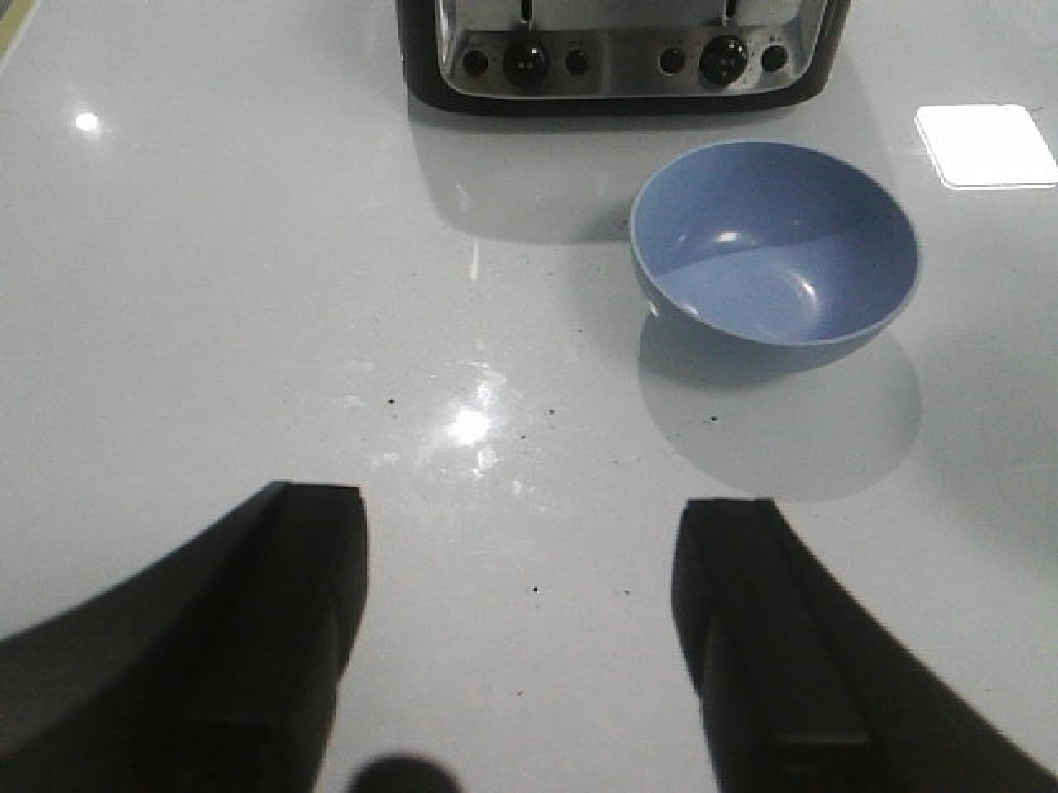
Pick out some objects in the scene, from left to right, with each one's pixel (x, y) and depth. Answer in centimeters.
- black silver toaster: [481, 56], 48.1 cm
- blue bowl: [777, 256], 44.3 cm

